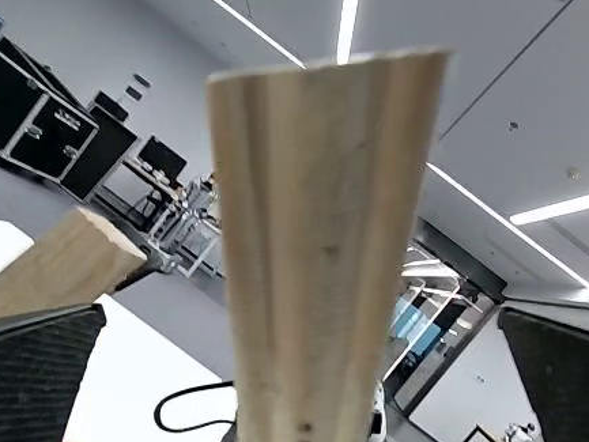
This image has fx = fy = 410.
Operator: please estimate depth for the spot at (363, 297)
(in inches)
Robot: Roughly 3.0 in.
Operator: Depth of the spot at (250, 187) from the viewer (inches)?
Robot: Maybe 2.8 in.
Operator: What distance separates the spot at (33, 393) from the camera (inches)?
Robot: That's 2.5 in.
